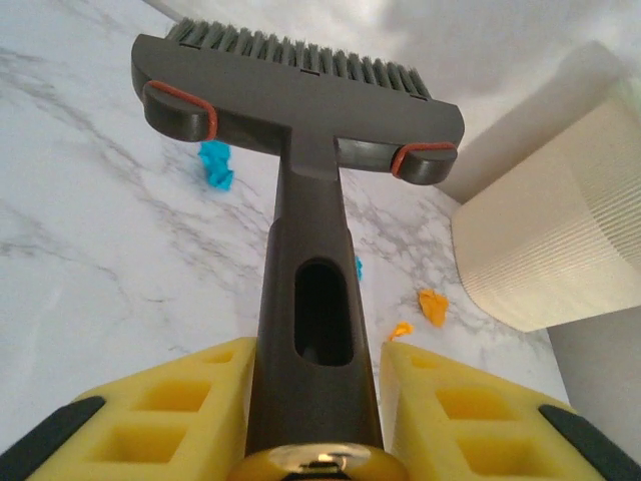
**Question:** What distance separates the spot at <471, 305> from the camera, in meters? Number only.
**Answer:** 0.58

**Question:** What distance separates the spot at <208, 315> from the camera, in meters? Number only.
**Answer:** 0.33

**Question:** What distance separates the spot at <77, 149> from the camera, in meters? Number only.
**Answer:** 0.33

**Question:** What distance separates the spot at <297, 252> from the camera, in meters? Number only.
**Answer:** 0.10

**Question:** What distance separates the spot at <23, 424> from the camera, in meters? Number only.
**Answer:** 0.23

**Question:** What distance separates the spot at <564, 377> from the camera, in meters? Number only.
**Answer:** 0.71

